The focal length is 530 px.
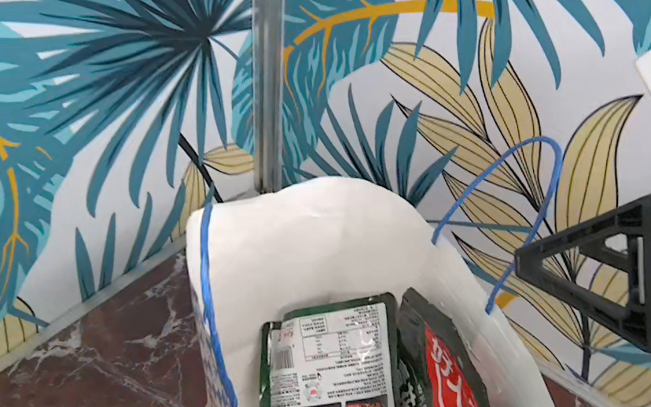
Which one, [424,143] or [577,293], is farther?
[424,143]

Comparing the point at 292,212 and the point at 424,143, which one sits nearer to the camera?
the point at 292,212

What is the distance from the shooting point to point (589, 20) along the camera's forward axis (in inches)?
21.41

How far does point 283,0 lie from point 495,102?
0.340m

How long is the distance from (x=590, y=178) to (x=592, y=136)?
0.048m

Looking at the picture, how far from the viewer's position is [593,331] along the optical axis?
0.702 metres

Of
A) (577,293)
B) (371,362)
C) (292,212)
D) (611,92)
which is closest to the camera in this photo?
(577,293)

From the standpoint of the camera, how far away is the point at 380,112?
75.6cm

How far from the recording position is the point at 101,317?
690 millimetres

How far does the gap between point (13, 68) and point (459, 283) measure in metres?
0.483

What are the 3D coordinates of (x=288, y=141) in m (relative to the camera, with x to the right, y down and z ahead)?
(-0.063, -0.098, 0.904)

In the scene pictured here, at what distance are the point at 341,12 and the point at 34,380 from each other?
1.915 feet

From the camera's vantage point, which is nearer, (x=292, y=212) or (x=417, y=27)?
(x=292, y=212)

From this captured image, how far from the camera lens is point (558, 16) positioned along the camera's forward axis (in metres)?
0.560

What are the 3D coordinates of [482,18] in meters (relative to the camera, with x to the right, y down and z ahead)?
(0.177, -0.195, 0.610)

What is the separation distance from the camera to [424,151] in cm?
73.8

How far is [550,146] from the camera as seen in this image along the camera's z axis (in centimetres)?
62.4

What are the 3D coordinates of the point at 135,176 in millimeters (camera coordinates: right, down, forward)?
(-265, -34, 729)

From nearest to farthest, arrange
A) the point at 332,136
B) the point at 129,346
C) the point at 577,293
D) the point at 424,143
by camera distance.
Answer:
the point at 577,293 → the point at 129,346 → the point at 424,143 → the point at 332,136

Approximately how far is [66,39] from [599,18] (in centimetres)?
55.7

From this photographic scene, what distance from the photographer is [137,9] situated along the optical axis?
63.3cm

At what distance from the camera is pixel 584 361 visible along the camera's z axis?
0.732 meters

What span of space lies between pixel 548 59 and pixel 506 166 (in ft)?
0.441
